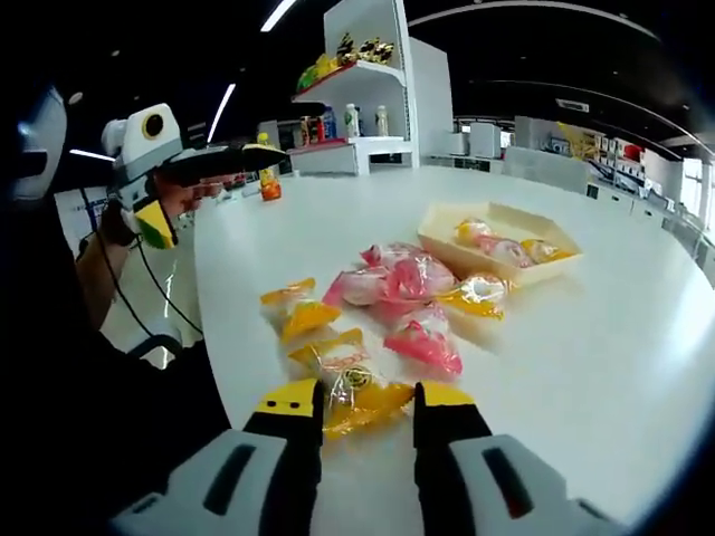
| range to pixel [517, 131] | 4.31 m |
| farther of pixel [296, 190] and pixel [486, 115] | pixel [486, 115] |
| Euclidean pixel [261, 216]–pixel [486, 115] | 6.15 m |
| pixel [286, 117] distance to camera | 5.35 m |
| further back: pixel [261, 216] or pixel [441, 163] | pixel [441, 163] |
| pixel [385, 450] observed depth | 0.09 m |
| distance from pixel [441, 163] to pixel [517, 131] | 3.93 m |
